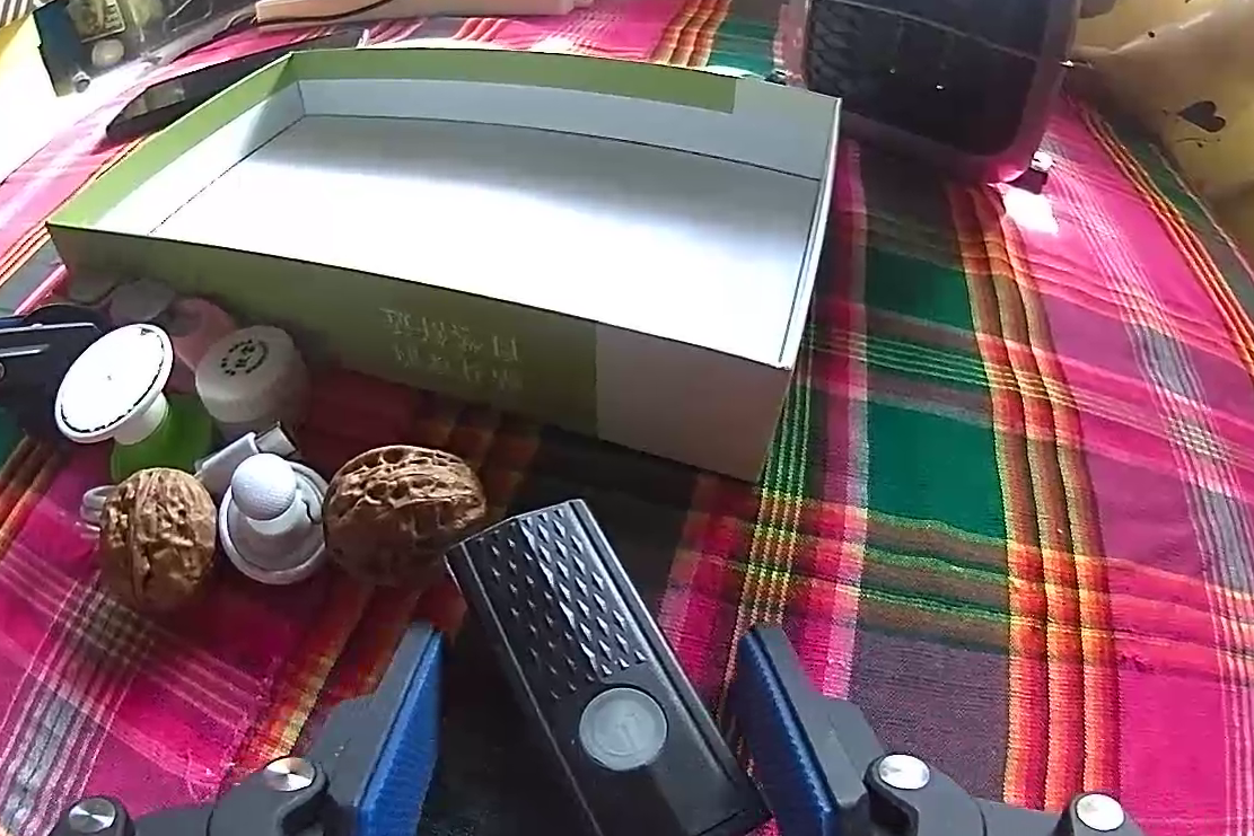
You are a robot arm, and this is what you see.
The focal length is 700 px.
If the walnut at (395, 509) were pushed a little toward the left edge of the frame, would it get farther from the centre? Yes
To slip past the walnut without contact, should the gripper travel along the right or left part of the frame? Right
